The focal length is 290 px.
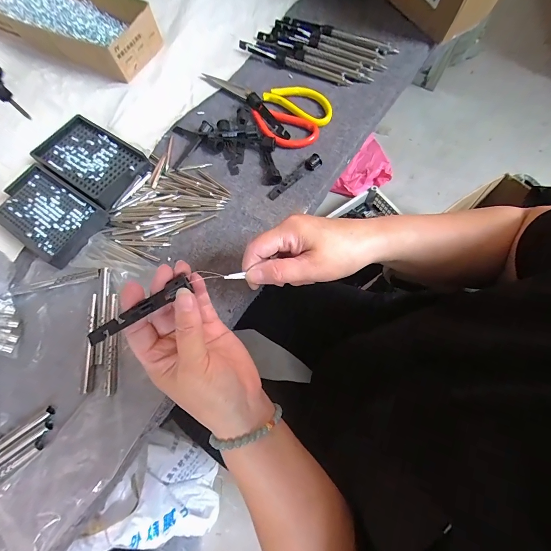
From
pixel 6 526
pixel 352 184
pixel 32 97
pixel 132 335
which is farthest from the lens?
pixel 352 184

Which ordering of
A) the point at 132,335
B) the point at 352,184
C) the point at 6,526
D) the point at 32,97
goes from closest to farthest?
the point at 132,335, the point at 6,526, the point at 32,97, the point at 352,184

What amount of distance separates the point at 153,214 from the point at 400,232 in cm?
29.7

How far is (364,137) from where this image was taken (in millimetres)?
426

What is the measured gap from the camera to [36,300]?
350mm

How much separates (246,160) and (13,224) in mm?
312

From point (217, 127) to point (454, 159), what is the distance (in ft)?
3.60

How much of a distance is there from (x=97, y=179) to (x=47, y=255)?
117 mm

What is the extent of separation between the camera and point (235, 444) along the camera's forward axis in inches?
8.55

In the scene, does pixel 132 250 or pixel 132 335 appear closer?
pixel 132 335

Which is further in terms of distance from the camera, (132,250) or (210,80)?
(210,80)

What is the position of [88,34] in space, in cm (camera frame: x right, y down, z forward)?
(-30.3, -39.0, 47.5)

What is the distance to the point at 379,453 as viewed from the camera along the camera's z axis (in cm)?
46.6

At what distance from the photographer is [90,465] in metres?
0.29

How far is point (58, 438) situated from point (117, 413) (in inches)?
2.24

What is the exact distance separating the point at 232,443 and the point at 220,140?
1.232 ft

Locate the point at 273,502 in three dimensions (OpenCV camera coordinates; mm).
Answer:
(-1, 180, 233)

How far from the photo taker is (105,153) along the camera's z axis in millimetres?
408

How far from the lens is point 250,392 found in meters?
0.23

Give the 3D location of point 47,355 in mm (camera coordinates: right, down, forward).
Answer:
(-261, 91, 335)

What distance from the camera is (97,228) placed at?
375 mm

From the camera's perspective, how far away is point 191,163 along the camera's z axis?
41.4 centimetres

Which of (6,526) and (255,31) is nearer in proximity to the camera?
(6,526)
